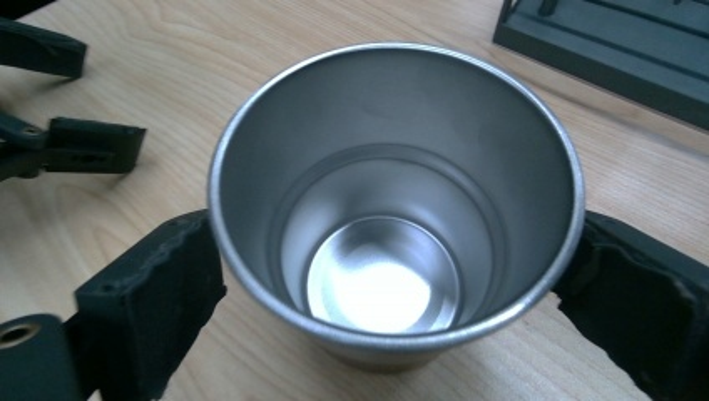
[request] the shiny steel cup at pixel (397, 182) broader than 3 cm
Write 1 for yes and 0 for no.
[reply] 1
[request] What distance is the shiny steel cup at pixel (397, 182) from the camera at (cm)? No need to be exact.
[reply] about 14 cm
